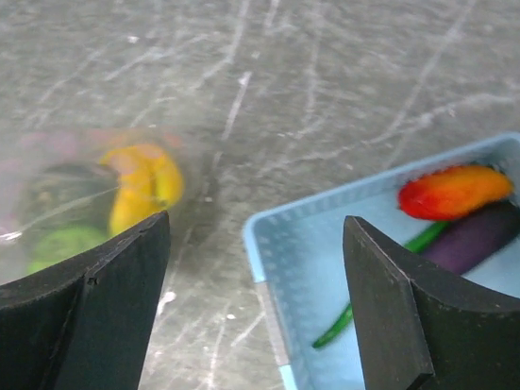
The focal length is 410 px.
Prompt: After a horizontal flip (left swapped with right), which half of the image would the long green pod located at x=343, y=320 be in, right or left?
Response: Left

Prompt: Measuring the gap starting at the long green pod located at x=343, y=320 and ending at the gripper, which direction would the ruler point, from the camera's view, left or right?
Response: Left

